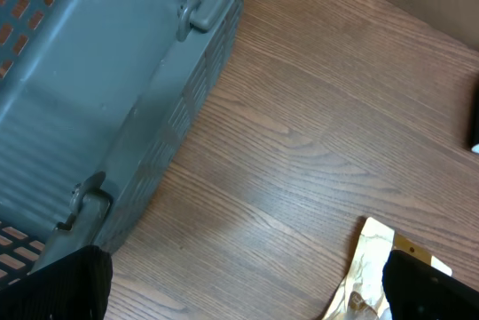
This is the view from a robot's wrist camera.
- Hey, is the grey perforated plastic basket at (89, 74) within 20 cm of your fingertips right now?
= no
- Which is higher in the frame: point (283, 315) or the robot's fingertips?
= the robot's fingertips
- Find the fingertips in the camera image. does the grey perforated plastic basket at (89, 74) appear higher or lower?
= higher
